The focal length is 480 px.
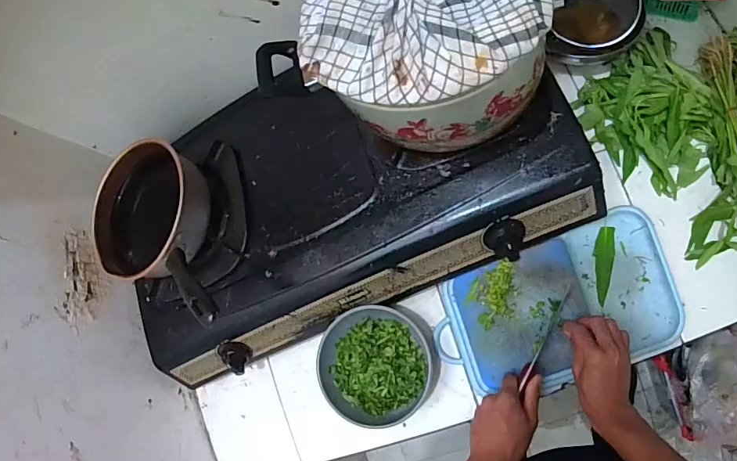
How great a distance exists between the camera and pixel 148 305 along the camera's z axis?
71.9 cm

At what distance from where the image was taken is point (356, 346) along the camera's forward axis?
65.3cm

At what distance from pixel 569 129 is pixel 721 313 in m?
0.33

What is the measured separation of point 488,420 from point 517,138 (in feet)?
1.12

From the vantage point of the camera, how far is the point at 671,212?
1.937ft

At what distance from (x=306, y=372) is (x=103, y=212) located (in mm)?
408

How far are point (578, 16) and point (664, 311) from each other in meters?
0.49

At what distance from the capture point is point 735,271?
531 millimetres

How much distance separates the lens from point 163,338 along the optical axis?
70.2 centimetres

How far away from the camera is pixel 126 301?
2.425 feet

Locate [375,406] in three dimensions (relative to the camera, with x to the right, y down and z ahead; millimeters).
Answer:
(5, 241, 634)

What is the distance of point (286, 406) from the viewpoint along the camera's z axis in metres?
0.73

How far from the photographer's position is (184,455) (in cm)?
70.5

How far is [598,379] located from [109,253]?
696 mm

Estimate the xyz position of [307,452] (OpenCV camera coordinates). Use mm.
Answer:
(-108, 344, 705)

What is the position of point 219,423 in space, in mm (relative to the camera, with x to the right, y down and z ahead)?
(-276, 324, 776)

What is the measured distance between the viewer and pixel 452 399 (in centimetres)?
64.7

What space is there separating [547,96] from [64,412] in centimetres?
75.8
